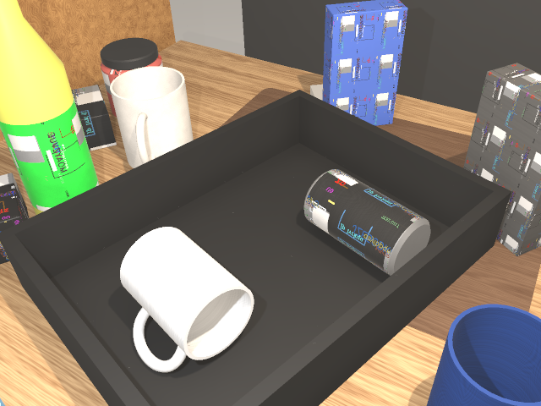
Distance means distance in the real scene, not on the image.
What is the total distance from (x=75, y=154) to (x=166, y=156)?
96 mm

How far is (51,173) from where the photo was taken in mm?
550

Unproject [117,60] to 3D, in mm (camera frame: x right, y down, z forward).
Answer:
(-210, -196, 736)

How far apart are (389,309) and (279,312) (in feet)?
0.37

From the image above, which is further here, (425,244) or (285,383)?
(425,244)

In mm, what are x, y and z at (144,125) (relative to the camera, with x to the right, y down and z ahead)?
(-153, -94, 651)

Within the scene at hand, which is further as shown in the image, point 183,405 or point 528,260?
point 528,260

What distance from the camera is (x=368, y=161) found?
64.9 centimetres

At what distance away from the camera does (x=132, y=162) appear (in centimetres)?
70.2

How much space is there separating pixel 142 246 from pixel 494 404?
298mm

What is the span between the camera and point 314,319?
1.663 feet

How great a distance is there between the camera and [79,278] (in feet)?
1.82

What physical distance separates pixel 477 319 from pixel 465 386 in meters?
0.06

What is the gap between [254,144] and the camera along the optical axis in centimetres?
67.7

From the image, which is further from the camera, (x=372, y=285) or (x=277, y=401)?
(x=372, y=285)

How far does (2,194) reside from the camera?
58.5cm

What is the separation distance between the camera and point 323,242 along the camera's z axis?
0.59 metres
